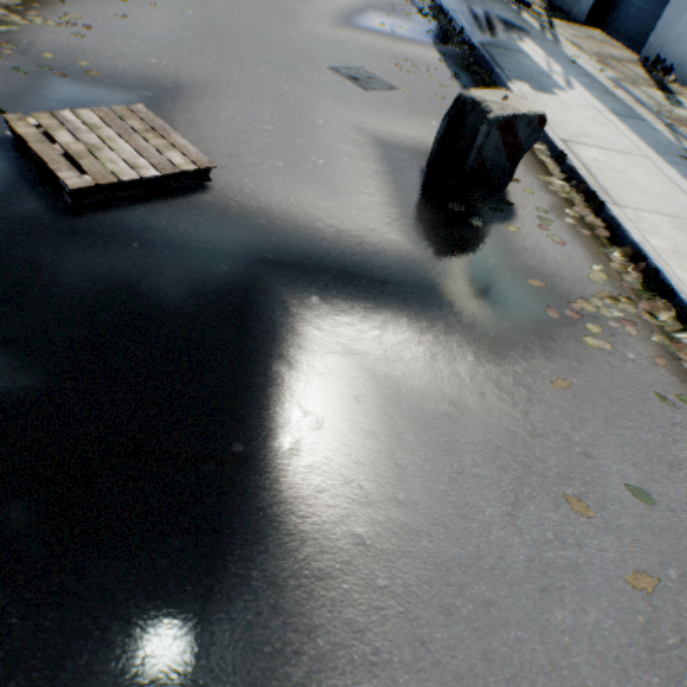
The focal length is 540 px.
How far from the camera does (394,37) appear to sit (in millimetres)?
10841

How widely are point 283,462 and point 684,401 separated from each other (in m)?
3.11

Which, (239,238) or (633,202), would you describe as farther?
(633,202)

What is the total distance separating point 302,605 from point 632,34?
17.0 meters

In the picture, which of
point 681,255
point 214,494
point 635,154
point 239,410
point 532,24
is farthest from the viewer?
point 532,24

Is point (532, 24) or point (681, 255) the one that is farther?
point (532, 24)

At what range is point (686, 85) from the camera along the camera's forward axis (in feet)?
39.7

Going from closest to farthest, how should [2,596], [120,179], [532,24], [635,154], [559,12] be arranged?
[2,596] → [120,179] → [635,154] → [532,24] → [559,12]

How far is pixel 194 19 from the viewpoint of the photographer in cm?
869

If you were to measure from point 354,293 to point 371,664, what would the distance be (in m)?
2.61

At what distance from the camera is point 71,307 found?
3316mm

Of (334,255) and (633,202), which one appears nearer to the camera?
(334,255)

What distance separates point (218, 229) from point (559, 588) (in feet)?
11.3

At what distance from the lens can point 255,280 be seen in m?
3.99

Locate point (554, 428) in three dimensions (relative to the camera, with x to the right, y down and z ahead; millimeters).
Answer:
(1365, 565, 3581)

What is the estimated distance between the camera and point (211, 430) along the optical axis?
288 cm

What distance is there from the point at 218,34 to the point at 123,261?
618cm

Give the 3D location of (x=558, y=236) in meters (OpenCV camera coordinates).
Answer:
(2.18, -1.08, 5.75)

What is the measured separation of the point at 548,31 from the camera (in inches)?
560

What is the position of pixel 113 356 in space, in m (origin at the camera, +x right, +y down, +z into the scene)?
(-1.37, 0.08, 3.10)

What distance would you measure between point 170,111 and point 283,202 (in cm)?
202

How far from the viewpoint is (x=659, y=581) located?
9.39 ft

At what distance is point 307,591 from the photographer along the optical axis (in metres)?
2.36
